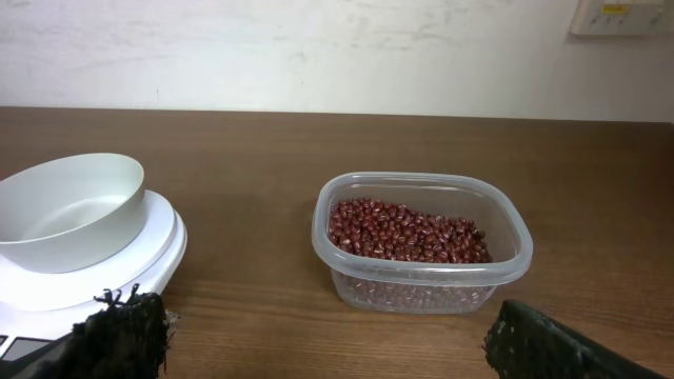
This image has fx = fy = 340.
**By how much, and which way, is the white scale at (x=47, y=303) off to the side of the gripper? Reply in plain English.**
Should be 21.1 centimeters to the left.

**In the direction the gripper is pointing, how far off is the white scale? Reply in plain English.**
Roughly 11.8 centimeters.

